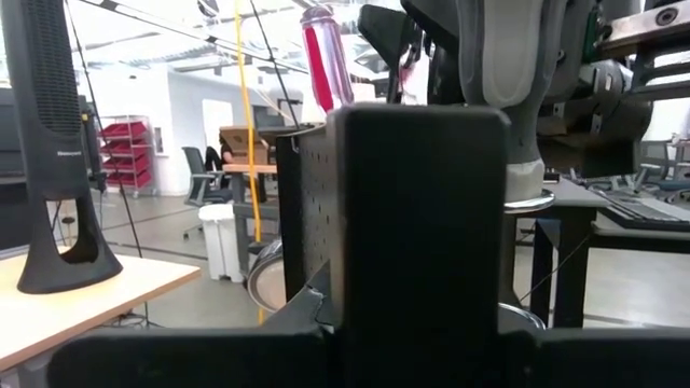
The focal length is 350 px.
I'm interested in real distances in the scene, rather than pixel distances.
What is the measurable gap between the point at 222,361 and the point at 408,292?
29 millimetres

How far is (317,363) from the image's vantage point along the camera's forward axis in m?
0.036

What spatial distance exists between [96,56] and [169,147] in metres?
1.331

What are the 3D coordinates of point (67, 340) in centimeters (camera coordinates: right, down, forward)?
(-55.7, 28.4, 68.5)

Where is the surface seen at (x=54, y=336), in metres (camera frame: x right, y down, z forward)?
(-0.566, 0.270, 0.666)

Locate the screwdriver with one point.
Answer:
[326, 58]

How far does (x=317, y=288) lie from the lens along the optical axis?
73 mm

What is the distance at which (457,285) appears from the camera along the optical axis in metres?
0.054

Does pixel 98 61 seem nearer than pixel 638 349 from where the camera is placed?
No

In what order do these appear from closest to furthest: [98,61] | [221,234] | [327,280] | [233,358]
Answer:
[233,358] < [327,280] < [221,234] < [98,61]

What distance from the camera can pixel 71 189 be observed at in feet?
2.490

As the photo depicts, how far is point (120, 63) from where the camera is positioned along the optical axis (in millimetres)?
4092

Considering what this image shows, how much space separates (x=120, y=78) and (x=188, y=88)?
31.30 inches

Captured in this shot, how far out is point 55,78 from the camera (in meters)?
0.717

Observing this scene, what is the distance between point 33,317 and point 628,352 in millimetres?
1008

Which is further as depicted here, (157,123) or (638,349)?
(157,123)

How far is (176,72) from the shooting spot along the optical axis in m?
4.131

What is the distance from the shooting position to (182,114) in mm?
4209
